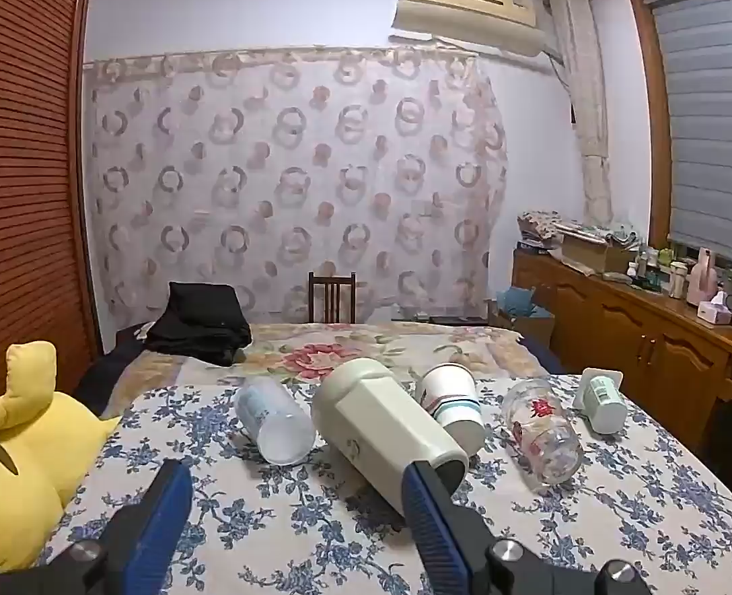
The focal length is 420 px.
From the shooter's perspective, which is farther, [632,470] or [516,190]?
[516,190]

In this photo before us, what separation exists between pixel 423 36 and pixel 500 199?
3.393 feet

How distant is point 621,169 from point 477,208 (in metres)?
0.900

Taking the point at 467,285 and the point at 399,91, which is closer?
the point at 399,91

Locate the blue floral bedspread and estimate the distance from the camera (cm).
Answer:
(302,587), 21.9 cm

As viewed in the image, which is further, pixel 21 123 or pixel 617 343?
pixel 617 343

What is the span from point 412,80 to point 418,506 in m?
2.326

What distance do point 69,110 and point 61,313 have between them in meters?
0.638

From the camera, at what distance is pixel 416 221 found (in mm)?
2226

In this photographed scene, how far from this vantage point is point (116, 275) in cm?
197.9

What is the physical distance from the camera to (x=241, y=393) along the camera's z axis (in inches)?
15.40

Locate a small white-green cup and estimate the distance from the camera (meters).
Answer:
[602,398], 0.422 meters

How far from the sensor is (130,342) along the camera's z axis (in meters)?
1.190

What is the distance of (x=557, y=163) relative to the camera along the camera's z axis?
90.22 inches

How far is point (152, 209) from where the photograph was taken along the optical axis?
1.943 meters

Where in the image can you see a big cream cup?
[385, 433]

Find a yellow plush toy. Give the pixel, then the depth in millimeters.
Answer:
(12, 460), 403 millimeters

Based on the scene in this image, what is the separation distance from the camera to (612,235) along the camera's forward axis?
168.8 centimetres

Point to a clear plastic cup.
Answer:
(272, 418)

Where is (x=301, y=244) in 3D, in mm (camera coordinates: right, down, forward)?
(-332, -281, 2154)

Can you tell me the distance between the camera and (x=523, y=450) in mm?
359

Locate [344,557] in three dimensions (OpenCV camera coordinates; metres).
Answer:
(-0.010, 0.182, 0.251)
